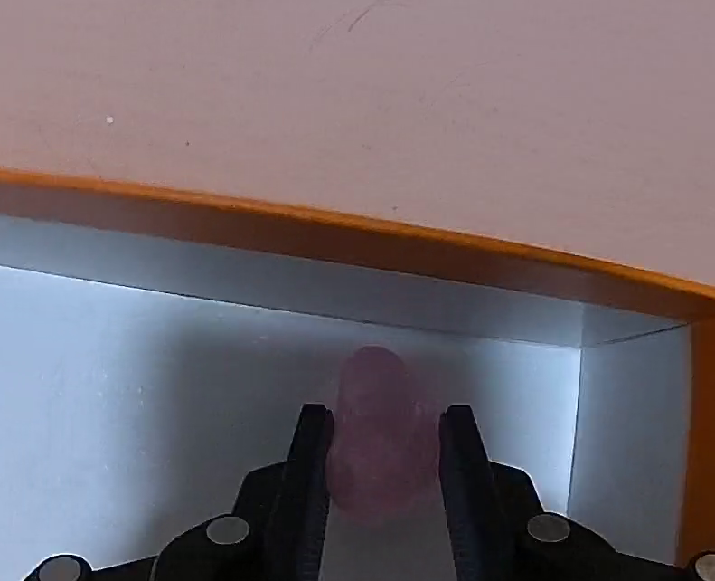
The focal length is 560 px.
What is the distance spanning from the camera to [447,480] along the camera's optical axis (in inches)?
3.95

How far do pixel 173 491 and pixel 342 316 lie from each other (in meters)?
0.059

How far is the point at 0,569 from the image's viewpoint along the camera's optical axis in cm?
11.3

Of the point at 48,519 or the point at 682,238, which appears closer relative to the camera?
the point at 48,519

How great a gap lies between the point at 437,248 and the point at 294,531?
0.161 ft

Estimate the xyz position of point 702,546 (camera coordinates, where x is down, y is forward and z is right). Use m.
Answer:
(0.050, 0.085, 0.067)

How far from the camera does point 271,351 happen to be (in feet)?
0.422

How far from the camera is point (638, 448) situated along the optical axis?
10.9 centimetres

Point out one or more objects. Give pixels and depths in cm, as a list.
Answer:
- orange box (220, 205): 7.2 cm

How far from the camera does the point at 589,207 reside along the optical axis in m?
0.141

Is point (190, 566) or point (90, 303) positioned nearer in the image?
point (190, 566)

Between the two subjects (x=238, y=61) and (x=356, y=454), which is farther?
(x=238, y=61)

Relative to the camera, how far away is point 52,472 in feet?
0.390

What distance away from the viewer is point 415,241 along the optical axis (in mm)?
75

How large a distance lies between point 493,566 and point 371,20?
140 millimetres

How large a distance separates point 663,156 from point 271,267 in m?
0.123

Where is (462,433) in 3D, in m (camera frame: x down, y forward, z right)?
(0.028, 0.104, 0.020)

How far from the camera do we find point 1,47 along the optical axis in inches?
5.42
